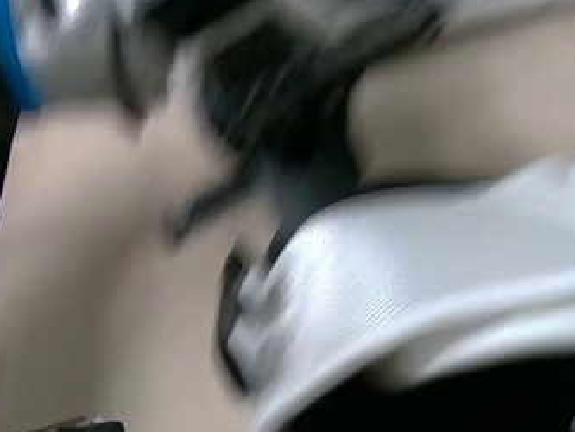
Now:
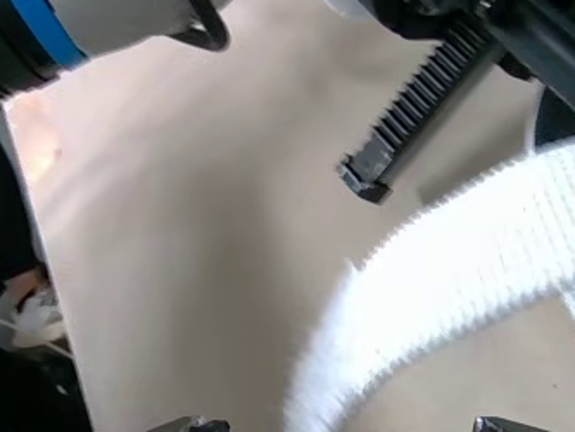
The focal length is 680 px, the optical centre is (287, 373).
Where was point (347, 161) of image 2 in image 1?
[165, 214]
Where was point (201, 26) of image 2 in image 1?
[131, 107]
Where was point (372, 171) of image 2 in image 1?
[174, 225]
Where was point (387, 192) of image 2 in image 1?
[183, 242]
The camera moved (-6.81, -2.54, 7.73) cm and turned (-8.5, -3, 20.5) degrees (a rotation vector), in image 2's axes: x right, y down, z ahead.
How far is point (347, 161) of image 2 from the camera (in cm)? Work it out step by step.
Same point in image 1: (165, 214)
Lens distortion: small
Without the rotation = (165, 214) rotated by (8.5, 3, -20.5) degrees = (129, 157)
Shift in x = 129 - 347 = -218 px
Pixels from centre = 129 - 287 = -158 px
Depth = (focal length * move right - pixels from centre * move ahead) / shift = (680 * (-6.81) - (-158) * 7.73) / (-218) = (-4630.8 - (-1221.34)) / (-218) = -3409.46 / (-218) = 15.6 cm
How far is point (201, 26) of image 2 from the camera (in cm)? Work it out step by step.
Same point in image 1: (131, 107)
Lens distortion: small
Without the rotation = (131, 107) rotated by (8.5, 3, -20.5) degrees = (53, 61)
Shift in x = 53 - 201 = -148 px
Pixels from centre = 53 - 287 = -234 px
Depth = (focal length * move right - pixels from centre * move ahead) / shift = (680 * (-6.81) - (-234) * 7.73) / (-148) = (-4630.8 - (-1808.82)) / (-148) = -2821.98 / (-148) = 19.1 cm
